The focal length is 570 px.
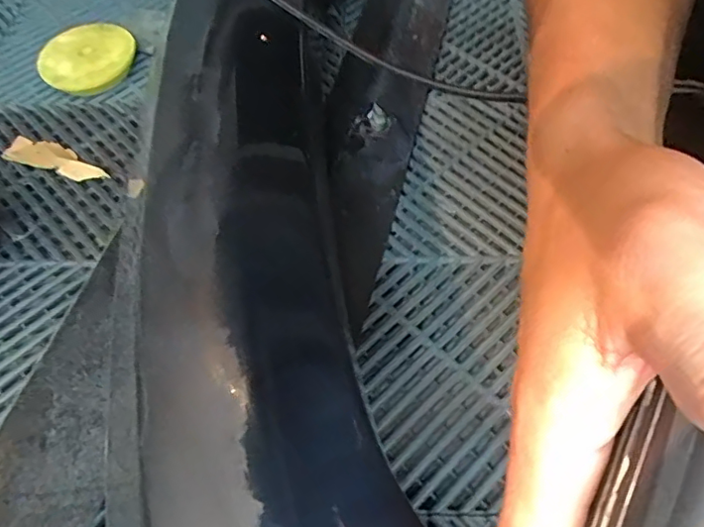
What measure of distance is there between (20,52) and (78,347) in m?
0.444

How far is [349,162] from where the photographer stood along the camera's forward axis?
1.759ft

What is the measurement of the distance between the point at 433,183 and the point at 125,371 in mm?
311

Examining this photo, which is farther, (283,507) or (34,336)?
(34,336)

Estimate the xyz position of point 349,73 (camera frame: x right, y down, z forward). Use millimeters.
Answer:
(-3, -192, 579)

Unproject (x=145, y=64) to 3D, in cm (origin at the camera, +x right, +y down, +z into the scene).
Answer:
(-22.5, -21.6, 62.1)

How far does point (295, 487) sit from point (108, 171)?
1.274ft

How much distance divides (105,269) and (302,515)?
0.823 feet

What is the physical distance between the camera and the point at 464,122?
56.9cm

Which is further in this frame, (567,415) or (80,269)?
(80,269)

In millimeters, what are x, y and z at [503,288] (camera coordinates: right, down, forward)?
(123, 21, 465)

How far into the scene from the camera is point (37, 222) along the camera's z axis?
1.727 feet

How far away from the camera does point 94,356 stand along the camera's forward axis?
1.312 ft

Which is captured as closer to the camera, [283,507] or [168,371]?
[283,507]

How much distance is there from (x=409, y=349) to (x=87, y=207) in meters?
0.330

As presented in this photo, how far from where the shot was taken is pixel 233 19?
45.9cm

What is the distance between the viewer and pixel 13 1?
70.6 centimetres

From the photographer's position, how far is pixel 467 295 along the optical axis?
465 mm

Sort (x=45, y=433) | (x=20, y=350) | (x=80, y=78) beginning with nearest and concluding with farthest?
1. (x=45, y=433)
2. (x=20, y=350)
3. (x=80, y=78)

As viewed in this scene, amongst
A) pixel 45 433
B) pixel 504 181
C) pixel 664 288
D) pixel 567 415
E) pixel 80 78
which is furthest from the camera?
pixel 80 78

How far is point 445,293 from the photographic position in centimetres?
46.7

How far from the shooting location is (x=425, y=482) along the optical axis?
38.7 cm
